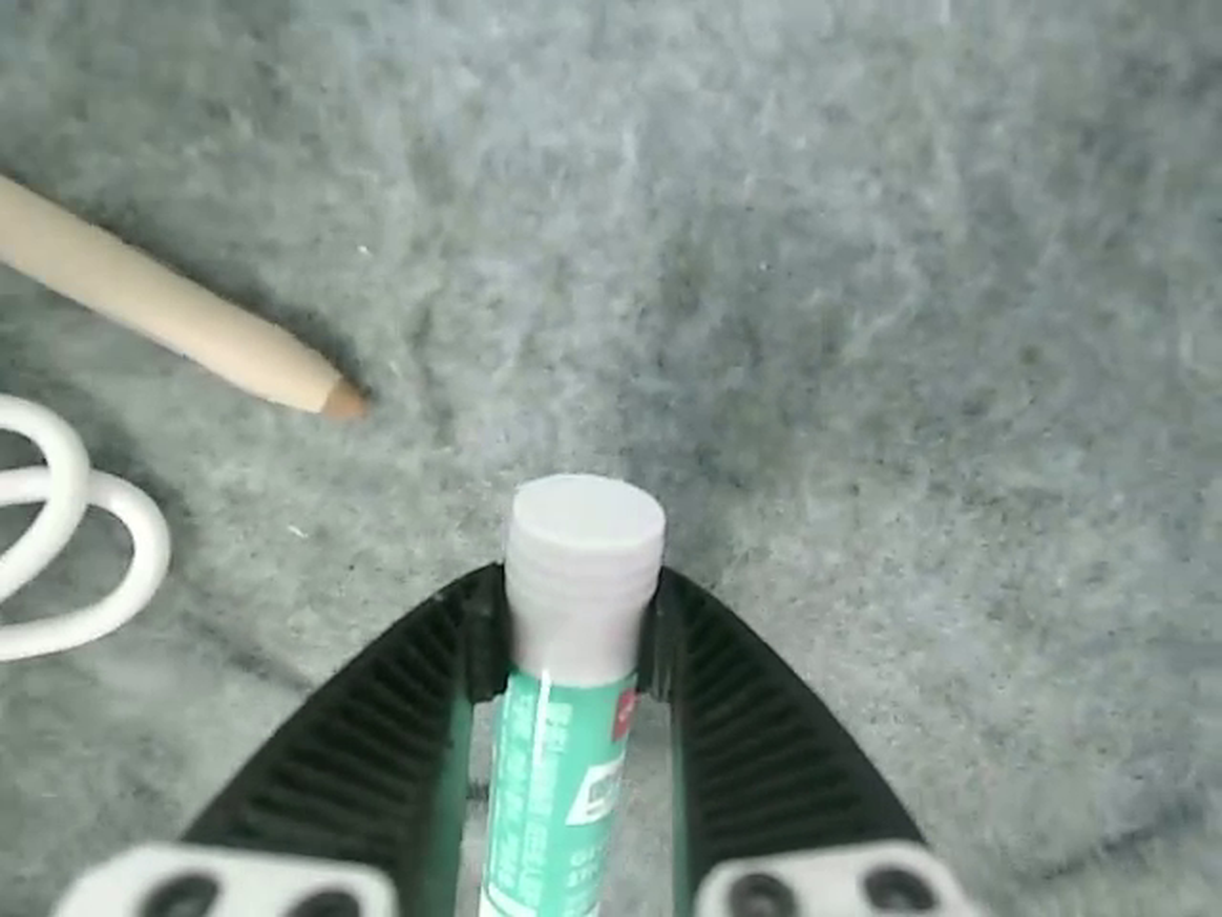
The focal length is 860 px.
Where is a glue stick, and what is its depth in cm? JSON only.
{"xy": [583, 543], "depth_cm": 11.7}
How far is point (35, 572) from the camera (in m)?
0.149
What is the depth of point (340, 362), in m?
0.144
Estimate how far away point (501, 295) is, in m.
0.140
